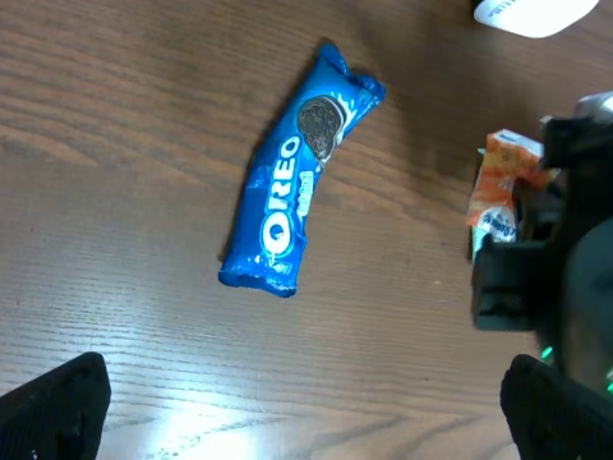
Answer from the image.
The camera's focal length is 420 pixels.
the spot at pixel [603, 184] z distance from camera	0.17 m
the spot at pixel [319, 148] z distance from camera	0.30 m
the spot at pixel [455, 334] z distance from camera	0.39 m
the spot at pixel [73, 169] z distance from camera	0.29 m
